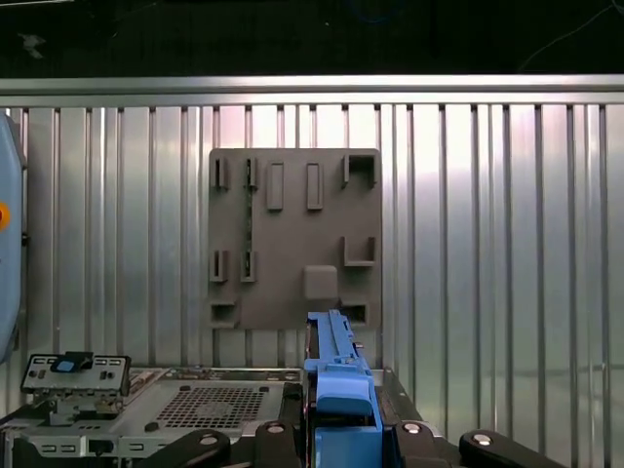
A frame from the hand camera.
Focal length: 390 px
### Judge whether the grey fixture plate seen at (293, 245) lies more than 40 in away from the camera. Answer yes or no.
No.

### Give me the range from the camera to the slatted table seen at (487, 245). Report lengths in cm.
Somewhere near 47 cm.

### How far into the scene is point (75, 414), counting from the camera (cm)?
34 cm or so.

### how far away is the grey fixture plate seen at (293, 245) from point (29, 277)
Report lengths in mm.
Roughly 328 mm.

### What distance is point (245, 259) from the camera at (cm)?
Estimated at 44 cm.

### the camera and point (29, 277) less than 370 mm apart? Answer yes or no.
No.

